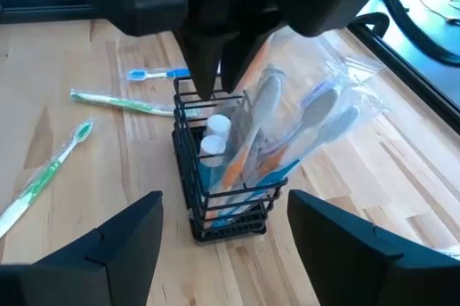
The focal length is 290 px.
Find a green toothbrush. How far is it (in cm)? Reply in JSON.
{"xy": [22, 203], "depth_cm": 31.1}
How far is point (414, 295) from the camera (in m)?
0.052
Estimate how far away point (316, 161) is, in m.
0.388
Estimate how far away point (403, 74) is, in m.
0.519
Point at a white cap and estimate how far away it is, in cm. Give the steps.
Position in the image: (218, 121)
Endpoints: (206, 122), (229, 129)
Size in the image = sqrt((229 - 206)^2 + (129 - 122)^2) = 24 px
True size: about 2.3 cm
Depth = focal length * true size / size in the image = 290 * 2.3 / 24 = 27.8 cm
